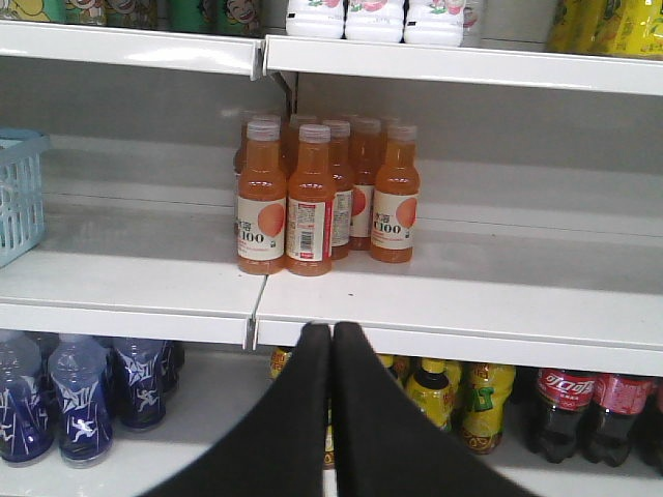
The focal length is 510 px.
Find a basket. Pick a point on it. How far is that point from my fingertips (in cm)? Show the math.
Where the fingertips would meet: pixel (329, 360), depth ≈ 12.0 cm
Basket: pixel (22, 206), depth ≈ 66.3 cm
Forward = object depth - fingertip depth = 66.3 - 12.0 = 54.3 cm
Right of the fingertips ≈ -39.3 cm
Down from the fingertips ≈ -6.3 cm
Total distance = √(forward² + right² + down²) = √(54.3² + (-39.3)² + (-6.3)²) = 67.3 cm
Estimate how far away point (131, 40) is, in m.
0.470
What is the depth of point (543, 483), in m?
0.755
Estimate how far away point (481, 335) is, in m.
0.575
